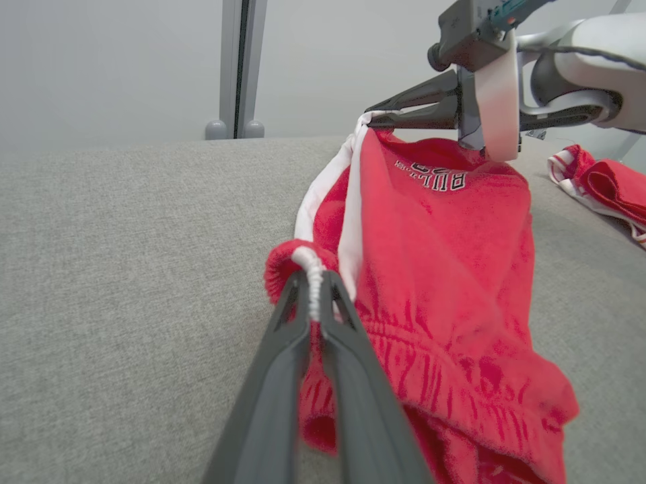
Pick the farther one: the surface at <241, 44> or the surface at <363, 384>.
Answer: The surface at <241, 44>.
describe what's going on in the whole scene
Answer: a pair of dark gripper fingers in the foreground pinches part of a red and white garment, while another robot arm on the right grips it higher up. the garment rests on a grey textured surface, and another folded red and white piece of cloth sits off to the right. behind it all is a plain pale wall or panel with a vertical grey strip.
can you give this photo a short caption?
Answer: two robot grippers handle a red garment with white trim on a grey surface.
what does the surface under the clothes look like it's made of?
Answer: grey woven fabric
